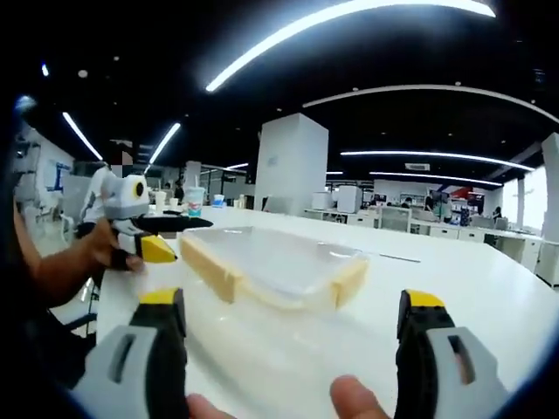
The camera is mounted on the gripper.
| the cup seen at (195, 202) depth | 79.9 cm |
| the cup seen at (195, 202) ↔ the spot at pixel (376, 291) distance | 82.2 cm |
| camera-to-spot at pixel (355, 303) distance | 20.9 cm |
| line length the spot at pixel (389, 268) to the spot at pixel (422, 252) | 23.4 cm |
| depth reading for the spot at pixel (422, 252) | 45.9 cm |
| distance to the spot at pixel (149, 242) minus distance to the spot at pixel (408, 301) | 7.1 cm |
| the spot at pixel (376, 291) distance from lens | 23.9 cm |
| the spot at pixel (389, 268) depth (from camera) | 34.0 cm |
